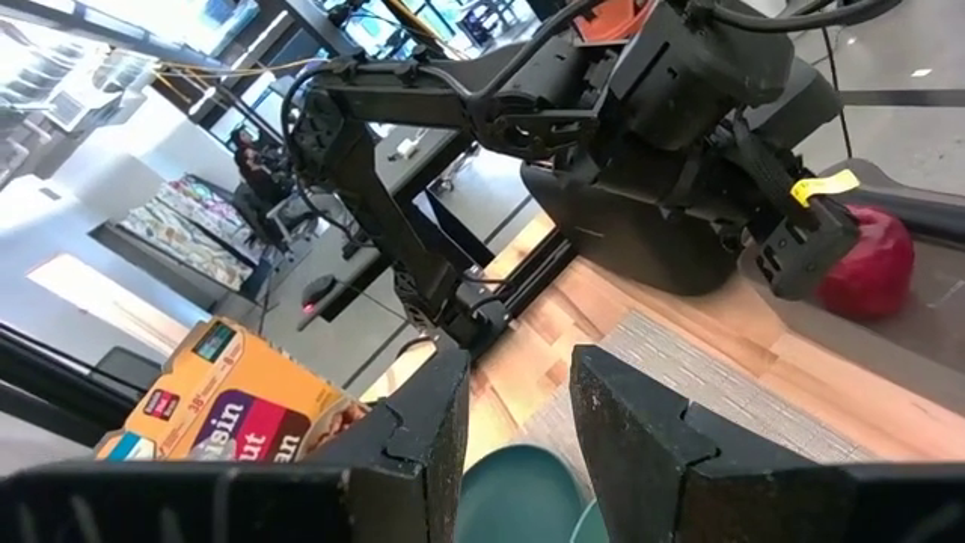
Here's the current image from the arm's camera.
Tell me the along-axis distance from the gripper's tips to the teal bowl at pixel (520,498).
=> 294 mm.
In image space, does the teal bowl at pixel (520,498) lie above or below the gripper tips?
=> Below.
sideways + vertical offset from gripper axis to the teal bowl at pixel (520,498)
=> Right: 33 mm, down: 336 mm.
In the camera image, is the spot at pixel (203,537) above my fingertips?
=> No.
